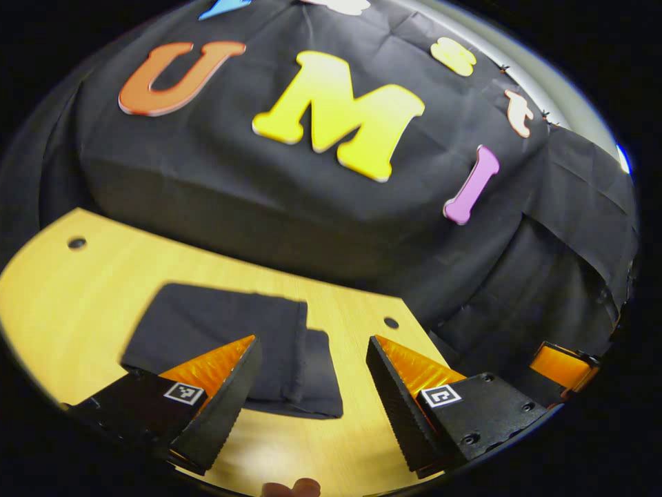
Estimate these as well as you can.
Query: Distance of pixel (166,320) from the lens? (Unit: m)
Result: ~0.259 m
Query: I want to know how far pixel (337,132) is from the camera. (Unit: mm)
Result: ~411 mm
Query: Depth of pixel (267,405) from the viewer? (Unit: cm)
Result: ~22.2 cm
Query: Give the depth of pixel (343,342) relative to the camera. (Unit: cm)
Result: ~41.5 cm
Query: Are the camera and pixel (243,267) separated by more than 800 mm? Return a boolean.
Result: false
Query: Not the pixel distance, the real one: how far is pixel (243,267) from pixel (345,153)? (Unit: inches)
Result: ~15.2 in
